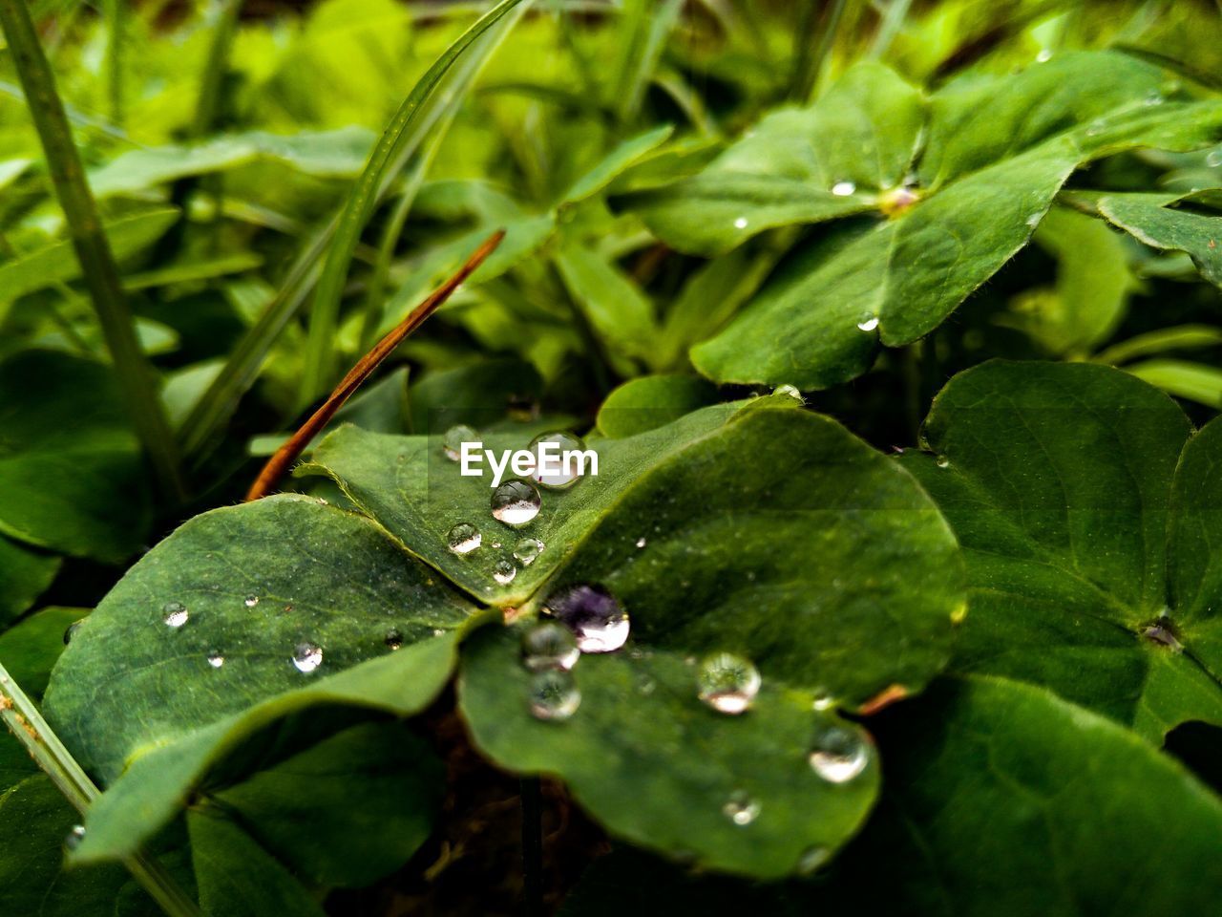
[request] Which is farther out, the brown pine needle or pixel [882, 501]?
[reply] Of the pair the brown pine needle and pixel [882, 501], the one farther out is the brown pine needle.
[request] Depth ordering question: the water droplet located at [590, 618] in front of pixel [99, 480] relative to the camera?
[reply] yep
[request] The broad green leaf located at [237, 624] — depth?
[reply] The range from the camera to the broad green leaf located at [237, 624] is 5.1 cm.
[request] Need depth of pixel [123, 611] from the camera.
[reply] The distance from the camera to pixel [123, 611] is 5.1 cm.
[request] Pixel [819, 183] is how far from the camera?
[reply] The z-distance from the camera to pixel [819, 183] is 8.0 cm.
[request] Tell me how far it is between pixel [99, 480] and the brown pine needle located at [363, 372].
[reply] Going straight from pixel [99, 480] to the brown pine needle located at [363, 372] covers 2.8 cm.
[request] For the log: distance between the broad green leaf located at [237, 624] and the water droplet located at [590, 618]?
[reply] The vector from the broad green leaf located at [237, 624] to the water droplet located at [590, 618] has a length of 1.9 cm.
